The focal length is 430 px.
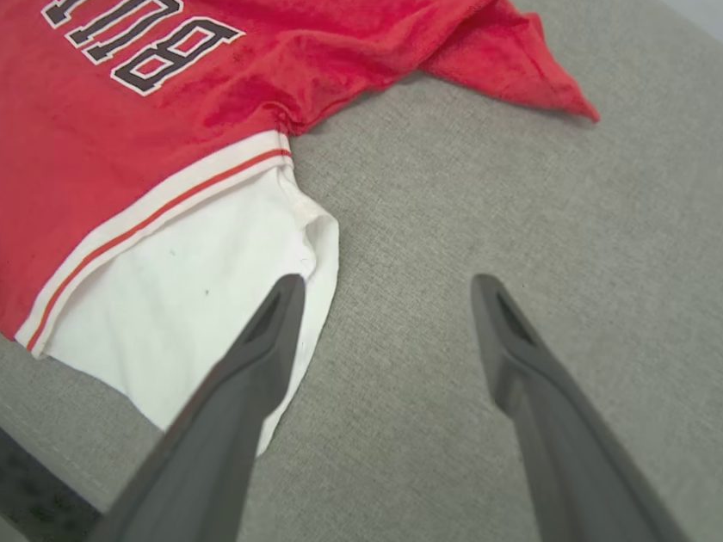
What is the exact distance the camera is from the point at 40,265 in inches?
8.40

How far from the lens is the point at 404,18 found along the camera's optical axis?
0.785ft

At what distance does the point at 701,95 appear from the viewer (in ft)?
0.93

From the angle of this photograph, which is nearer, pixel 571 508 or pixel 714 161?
pixel 571 508

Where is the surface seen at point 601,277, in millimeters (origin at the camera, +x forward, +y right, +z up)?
(230, 135, -4)

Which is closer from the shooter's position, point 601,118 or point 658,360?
point 658,360

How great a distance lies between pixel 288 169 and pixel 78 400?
150mm

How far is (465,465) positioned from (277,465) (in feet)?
0.29

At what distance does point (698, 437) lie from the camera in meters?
0.21

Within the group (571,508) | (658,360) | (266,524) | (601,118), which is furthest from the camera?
(601,118)

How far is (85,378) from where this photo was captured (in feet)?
0.67

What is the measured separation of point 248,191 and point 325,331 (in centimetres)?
8.1

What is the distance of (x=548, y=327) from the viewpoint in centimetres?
21.9

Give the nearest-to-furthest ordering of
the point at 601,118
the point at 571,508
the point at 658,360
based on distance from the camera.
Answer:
1. the point at 571,508
2. the point at 658,360
3. the point at 601,118

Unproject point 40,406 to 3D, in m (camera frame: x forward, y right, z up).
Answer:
(0.202, -0.152, -0.064)

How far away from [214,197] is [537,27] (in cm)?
21.7

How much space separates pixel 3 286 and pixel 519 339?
246 mm

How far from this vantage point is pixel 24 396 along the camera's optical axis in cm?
20.3

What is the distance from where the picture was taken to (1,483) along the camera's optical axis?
38.1 cm

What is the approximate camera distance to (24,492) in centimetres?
38.4

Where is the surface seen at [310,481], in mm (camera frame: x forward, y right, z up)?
(198, -24, -98)

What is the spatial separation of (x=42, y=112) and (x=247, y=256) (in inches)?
5.54

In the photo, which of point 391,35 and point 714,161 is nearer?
point 391,35
